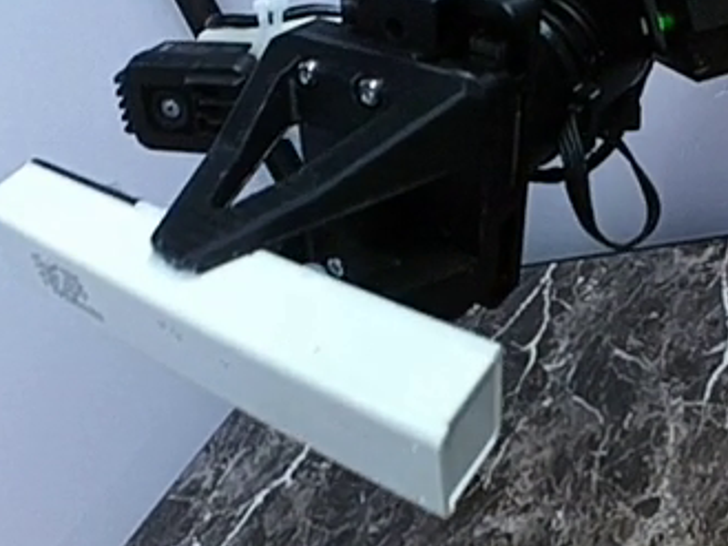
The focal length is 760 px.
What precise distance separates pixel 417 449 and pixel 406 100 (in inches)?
3.31

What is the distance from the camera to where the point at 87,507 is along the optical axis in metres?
0.660

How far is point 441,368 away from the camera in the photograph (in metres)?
0.134

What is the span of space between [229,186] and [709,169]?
23.16 inches

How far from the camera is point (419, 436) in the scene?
127mm

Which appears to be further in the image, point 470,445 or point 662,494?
point 662,494

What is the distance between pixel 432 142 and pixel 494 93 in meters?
0.020

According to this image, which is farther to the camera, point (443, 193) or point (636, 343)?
point (636, 343)

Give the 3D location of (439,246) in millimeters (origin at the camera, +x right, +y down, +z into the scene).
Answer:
(21, -7, 210)

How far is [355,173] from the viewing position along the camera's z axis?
0.168 meters

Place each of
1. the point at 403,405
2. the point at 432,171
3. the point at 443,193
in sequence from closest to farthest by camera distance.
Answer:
the point at 403,405 → the point at 432,171 → the point at 443,193

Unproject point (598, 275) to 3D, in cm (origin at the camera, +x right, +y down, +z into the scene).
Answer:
(20.5, 0.1, 64.5)

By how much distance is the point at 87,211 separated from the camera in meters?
0.180

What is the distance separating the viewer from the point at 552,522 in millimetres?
432

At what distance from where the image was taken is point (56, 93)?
70.2 centimetres

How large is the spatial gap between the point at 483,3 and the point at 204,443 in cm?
67.3

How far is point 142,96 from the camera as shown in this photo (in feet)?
0.821

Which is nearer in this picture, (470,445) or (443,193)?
(470,445)

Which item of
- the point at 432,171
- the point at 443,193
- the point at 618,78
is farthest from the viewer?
the point at 618,78

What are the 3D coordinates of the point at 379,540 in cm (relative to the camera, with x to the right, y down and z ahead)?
(0.8, 18.1, 49.5)

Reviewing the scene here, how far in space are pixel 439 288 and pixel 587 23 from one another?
10.6 cm

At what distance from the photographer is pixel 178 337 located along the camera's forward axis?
0.523 feet

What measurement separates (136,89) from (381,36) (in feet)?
0.323
